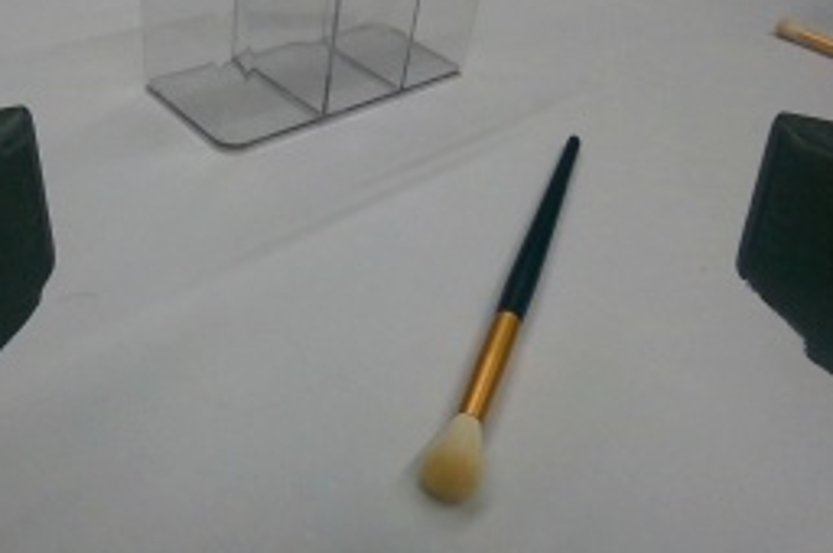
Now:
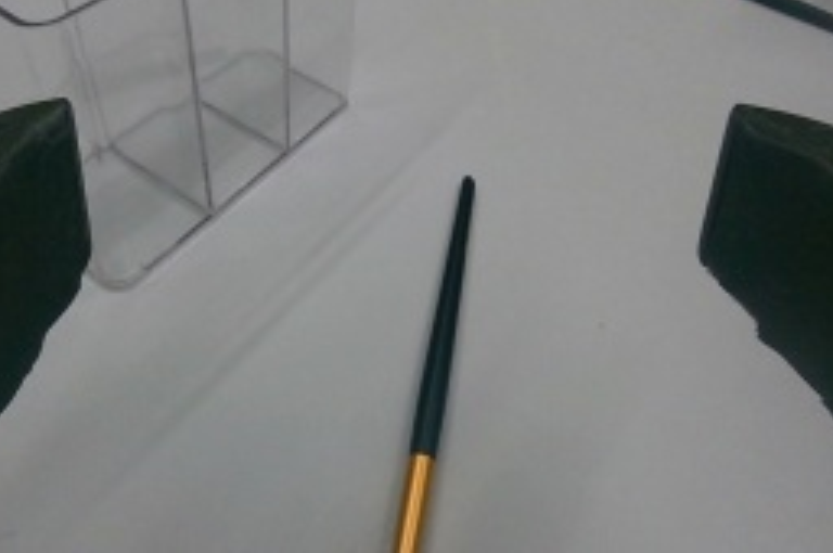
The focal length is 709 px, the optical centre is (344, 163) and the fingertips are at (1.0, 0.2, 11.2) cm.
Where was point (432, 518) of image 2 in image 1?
[511, 374]
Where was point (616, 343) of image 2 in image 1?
[716, 283]
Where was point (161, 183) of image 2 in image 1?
[281, 90]
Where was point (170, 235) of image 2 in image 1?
[284, 123]
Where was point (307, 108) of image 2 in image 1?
[424, 68]
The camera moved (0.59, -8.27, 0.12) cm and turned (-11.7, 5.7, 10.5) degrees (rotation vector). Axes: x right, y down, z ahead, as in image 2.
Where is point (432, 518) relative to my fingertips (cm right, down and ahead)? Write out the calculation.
Match in image 1: (511, 374)
Lens distortion: small
Corrected for the turn = (511, 374) rotated by (11.7, -5.7, -10.5) degrees = (455, 196)
Parallax in y = 196 − 518 = -322 px
Pixels from centre = 196 − 163 = 33 px
Depth = (focal length × move down − pixels from centre × move ahead) ÷ parallax = (709 × (-8.27) − 33 × 0.12) ÷ (-322) = (-5863.43 − 3.96) ÷ (-322) = -5867.39 ÷ (-322) = 18.2 cm
Right of the camera = (x − centre x) × depth ÷ focal length = (432 − 344) × 18.2 ÷ 709 = 2.3 cm
Down from the camera = (y − centre y) × depth ÷ focal length = (518 − 163) × 18.2 ÷ 709 = 9.1 cm
From the fingertips = (right, down, depth) − fingertips = (2.3, 9.1, 18.2) − (1.0, 0.2, 11.2) = (1.3, 8.9, 7.0) cm
Would the fingertips close on that exact spot? no
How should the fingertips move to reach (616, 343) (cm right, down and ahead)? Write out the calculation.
Match in image 1: (716, 283)
Lens distortion: small
Corrected for the turn = (716, 283) rotated by (11.7, -5.7, -10.5) degrees = (631, 76)
Parallax in y = 76 − 343 = -267 px
Pixels from centre = 76 − 163 = -87 px
Depth = (focal length × move down − pixels from centre × move ahead) ÷ parallax = (709 × (-8.27) − (-87) × 0.12) ÷ (-267) = (-5863.43 − (-10.44)) ÷ (-267) = -5852.99 ÷ (-267) = 21.9 cm
Right of the camera = (x − centre x) × depth ÷ focal length = (616 − 344) × 21.9 ÷ 709 = 8.4 cm
Down from the camera = (y − centre y) × depth ÷ focal length = (343 − 163) × 21.9 ÷ 709 = 5.6 cm
From the fingertips = (right, down, depth) − fingertips = (8.4, 5.6, 21.9) − (1.0, 0.2, 11.2) = (7.4, 5.4, 10.7) cm
Would the fingertips close on that exact spot? no
